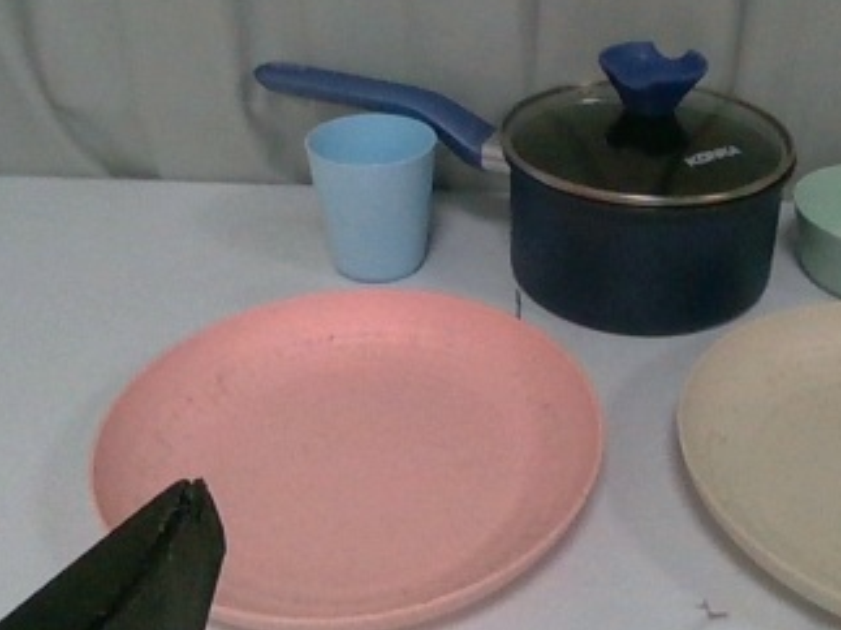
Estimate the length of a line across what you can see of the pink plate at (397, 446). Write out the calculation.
Real size ≈ 21.9 cm
Opposite edges: (94, 486), (602, 440)
Size in the image = √((602 − 94)² + (486 − 440)²) = 510 px
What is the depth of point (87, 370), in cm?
55.6
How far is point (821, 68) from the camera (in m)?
0.66
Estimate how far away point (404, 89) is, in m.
0.64
